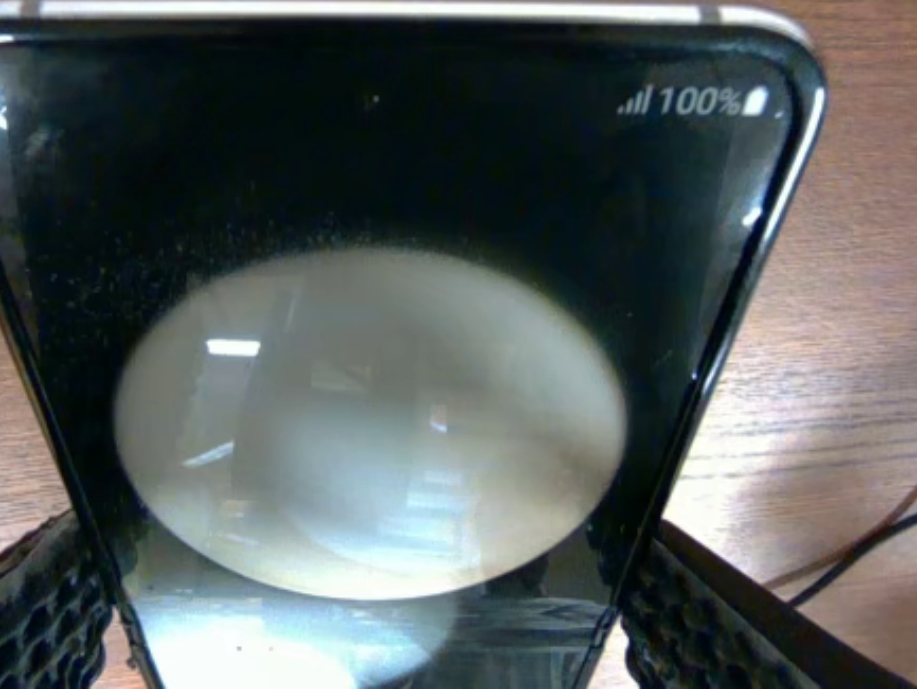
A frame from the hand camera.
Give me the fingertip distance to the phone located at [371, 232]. ~0.052 metres
